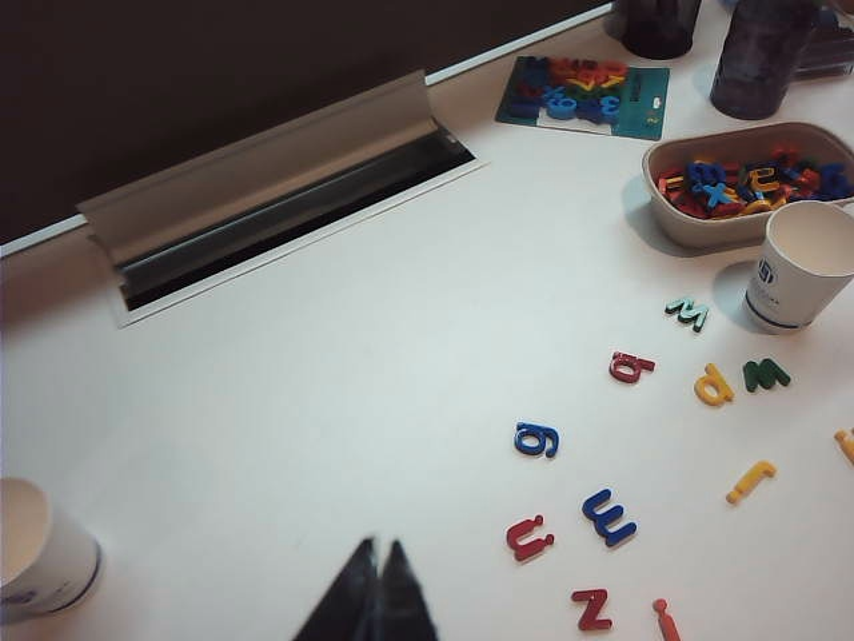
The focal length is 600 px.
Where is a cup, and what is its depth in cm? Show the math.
Location: (795, 266)
Edge pixels: (784, 333), (824, 203)
Apparent size = sqrt((824 - 784)^2 + (333 - 203)^2) = 136 px
True size: about 10.3 cm
Depth = focal length * true size / apparent size = 600 * 10.3 / 136 = 45.4 cm
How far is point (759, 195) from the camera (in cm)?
55.9
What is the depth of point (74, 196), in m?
0.588
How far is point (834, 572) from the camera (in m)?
0.383
